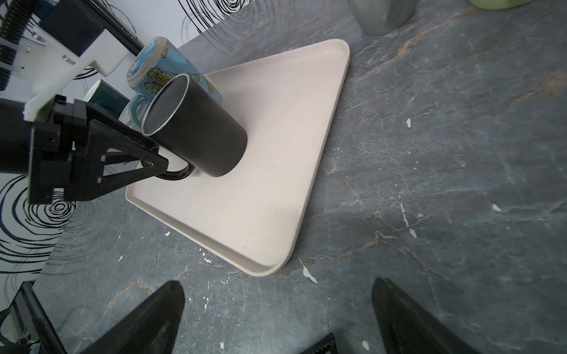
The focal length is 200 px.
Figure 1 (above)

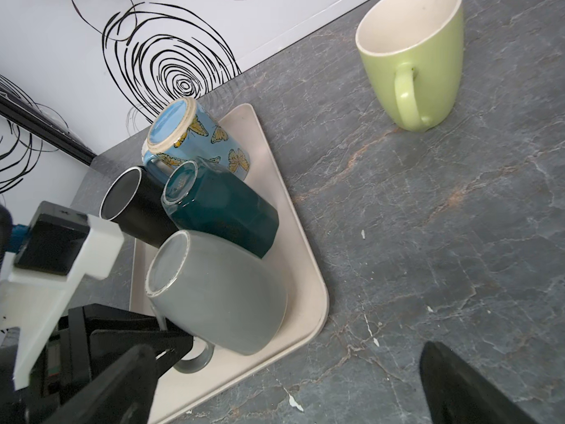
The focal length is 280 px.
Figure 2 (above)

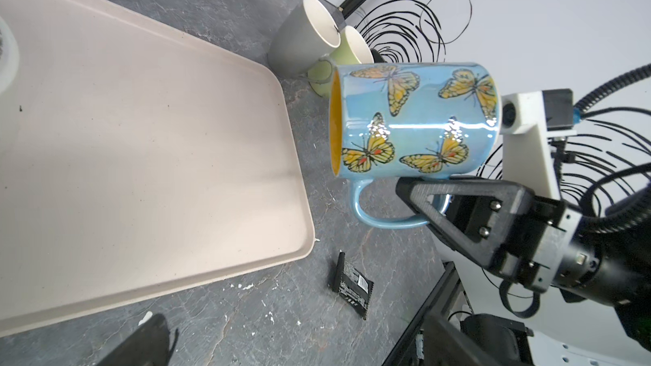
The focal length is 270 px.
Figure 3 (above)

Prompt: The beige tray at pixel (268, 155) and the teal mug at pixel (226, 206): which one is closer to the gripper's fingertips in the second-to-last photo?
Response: the teal mug

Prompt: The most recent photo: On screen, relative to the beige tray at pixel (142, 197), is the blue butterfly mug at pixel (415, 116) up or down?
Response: up

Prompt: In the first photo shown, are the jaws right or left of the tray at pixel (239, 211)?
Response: right

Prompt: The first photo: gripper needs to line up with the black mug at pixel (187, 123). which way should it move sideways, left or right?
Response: left

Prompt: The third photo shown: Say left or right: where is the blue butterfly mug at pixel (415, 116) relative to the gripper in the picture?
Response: right

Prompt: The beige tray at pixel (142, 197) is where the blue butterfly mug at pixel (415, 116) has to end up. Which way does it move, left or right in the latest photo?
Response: left

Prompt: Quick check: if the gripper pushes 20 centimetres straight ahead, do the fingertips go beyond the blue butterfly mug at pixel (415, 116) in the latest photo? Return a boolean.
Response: true

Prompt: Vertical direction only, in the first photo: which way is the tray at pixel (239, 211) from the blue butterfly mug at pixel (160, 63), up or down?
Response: down

